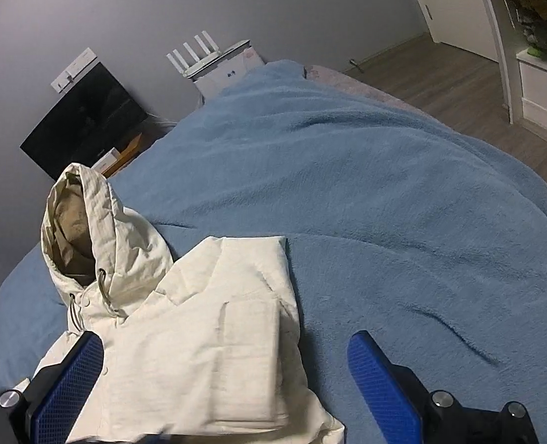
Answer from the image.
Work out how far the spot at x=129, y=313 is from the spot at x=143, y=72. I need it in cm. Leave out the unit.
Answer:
155.3
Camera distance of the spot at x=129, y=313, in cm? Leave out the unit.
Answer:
40.3
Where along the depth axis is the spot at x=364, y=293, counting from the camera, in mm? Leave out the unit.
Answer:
281
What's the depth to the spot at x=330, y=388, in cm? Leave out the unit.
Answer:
23.6
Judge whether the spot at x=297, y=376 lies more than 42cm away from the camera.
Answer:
no
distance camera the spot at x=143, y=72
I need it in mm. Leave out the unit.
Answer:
1481
